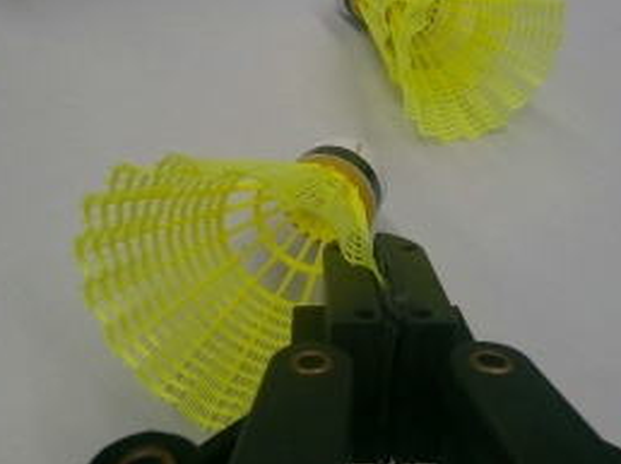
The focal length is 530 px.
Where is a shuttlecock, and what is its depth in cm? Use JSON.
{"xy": [460, 13], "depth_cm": 21.2}
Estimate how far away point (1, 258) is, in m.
0.15
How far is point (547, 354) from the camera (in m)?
0.15
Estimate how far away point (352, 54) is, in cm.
23.5
